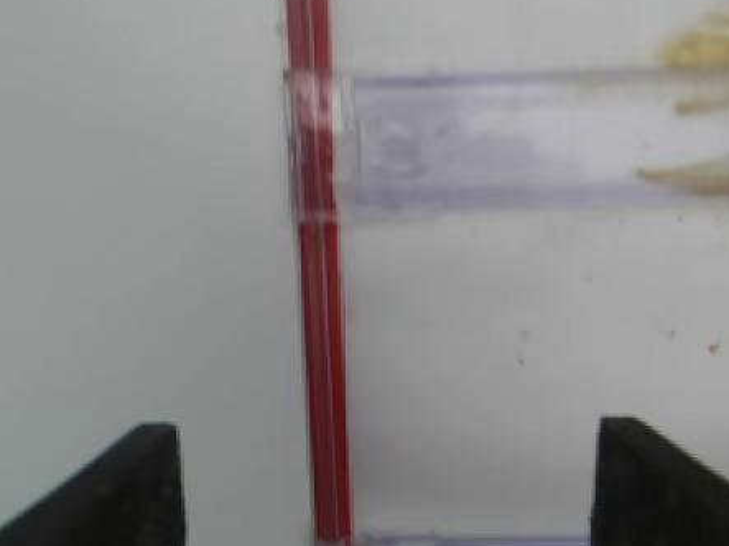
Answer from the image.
<question>How far away from the fingertips is the red strip at pixel (320, 349) in millimetres?</question>
<answer>106 mm</answer>
